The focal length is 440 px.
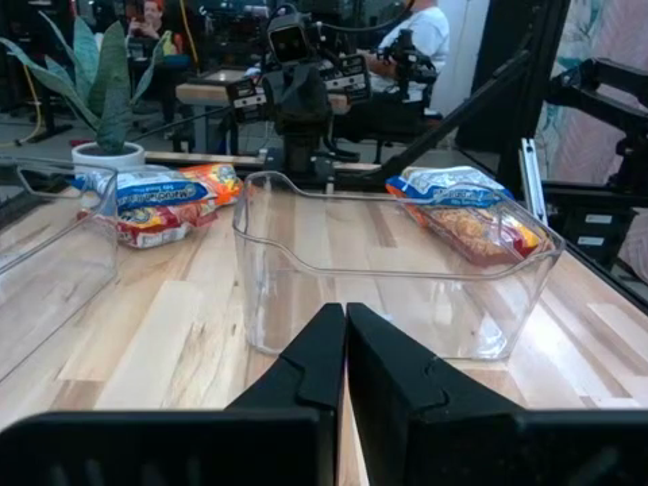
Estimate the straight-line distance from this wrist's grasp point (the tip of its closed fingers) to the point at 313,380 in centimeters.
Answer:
4.4

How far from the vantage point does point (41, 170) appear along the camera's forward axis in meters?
0.640

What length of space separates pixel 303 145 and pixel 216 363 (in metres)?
0.462

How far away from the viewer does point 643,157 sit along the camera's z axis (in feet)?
2.651

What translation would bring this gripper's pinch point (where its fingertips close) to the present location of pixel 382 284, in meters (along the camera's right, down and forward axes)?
(0.040, 0.012, 0.230)

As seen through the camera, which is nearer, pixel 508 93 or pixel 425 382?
pixel 425 382

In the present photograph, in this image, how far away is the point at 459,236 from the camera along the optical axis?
57.1 centimetres

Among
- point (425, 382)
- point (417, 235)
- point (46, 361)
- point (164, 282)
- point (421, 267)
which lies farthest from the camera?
point (417, 235)

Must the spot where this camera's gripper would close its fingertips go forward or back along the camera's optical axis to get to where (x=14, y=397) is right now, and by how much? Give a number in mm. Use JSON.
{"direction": "forward", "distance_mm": 183}

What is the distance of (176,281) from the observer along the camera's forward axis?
45.8 cm

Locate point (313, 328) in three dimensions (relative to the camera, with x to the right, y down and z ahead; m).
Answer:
(-0.002, 0.018, 0.090)

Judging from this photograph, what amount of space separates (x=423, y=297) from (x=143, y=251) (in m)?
0.339

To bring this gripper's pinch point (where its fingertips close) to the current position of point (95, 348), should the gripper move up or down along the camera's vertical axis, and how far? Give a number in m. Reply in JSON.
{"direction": "down", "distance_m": 0.067}

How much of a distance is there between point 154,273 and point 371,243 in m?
0.280

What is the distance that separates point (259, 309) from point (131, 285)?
0.579ft

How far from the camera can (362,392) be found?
3.42 inches

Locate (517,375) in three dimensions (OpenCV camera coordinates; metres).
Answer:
(0.161, 0.111, 0.370)

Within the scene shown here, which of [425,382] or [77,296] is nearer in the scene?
[425,382]

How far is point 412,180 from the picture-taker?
0.647 metres

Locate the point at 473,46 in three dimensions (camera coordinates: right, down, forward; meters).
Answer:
(1.423, -1.882, 4.246)

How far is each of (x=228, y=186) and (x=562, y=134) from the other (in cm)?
363.0

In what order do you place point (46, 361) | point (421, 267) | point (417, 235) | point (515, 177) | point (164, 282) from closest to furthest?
point (46, 361)
point (164, 282)
point (421, 267)
point (417, 235)
point (515, 177)

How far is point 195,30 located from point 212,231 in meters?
4.278

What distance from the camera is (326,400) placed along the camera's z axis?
6.1 centimetres

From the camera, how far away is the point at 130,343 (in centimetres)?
35.9

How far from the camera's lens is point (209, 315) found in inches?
16.04
